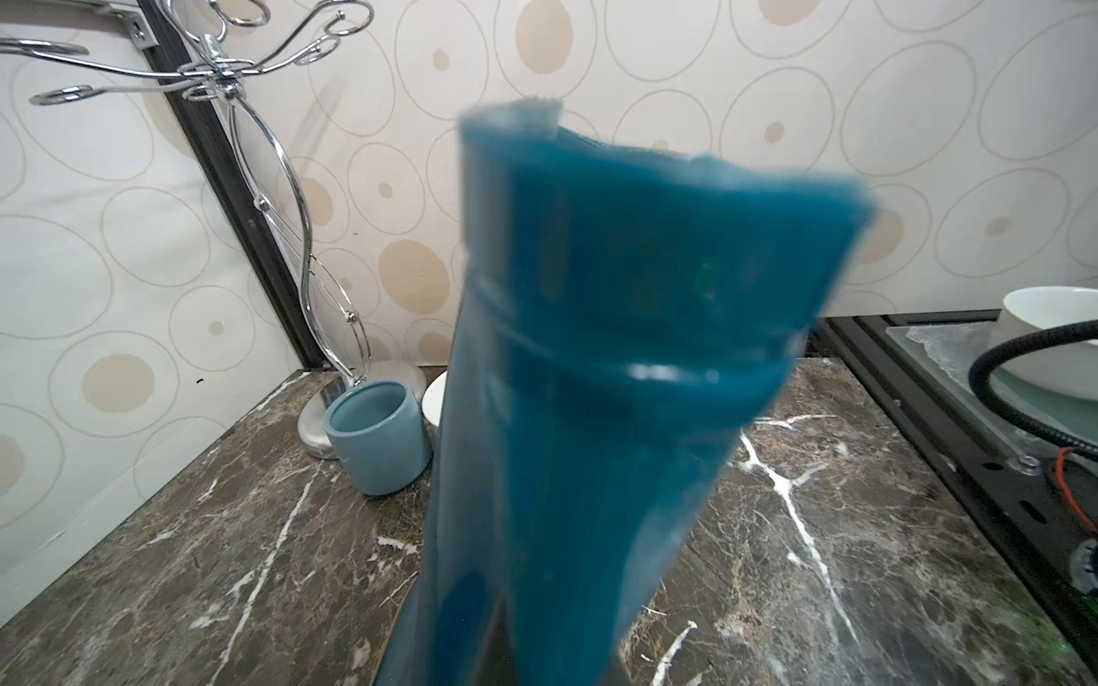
> Estimate the camera's range to the chrome hook stand at pixel 211,77.
A: 29.9 cm B: 48.2 cm
A
> Work out how long the grey-blue cup is.
A: 10.0 cm B: 6.3 cm
A
> So how far is the grey-blue cup at pixel 398,444 from the chrome hook stand at pixel 211,77?
A: 30.9 cm B: 16.3 cm C: 58.4 cm
A
